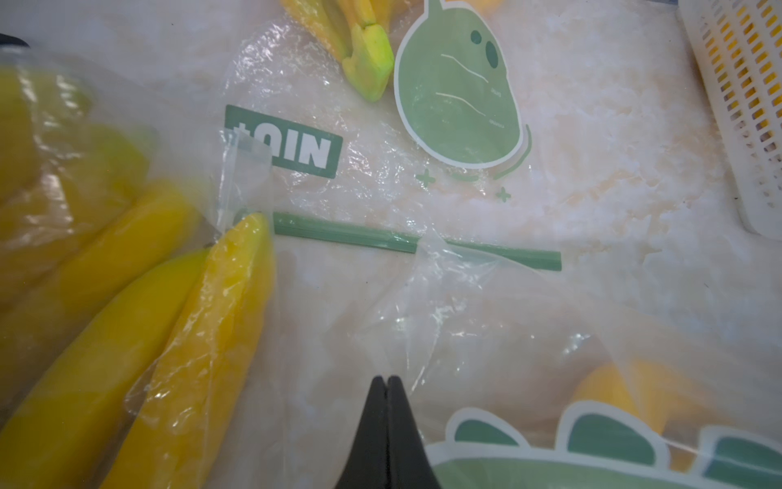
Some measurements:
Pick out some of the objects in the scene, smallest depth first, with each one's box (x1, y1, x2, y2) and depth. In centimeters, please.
yellow fruit: [101, 214, 274, 489]; 9.8 cm
yellow banana: [282, 0, 394, 101]; 17.8 cm
clear plastic bag: [213, 9, 546, 247]; 19.3 cm

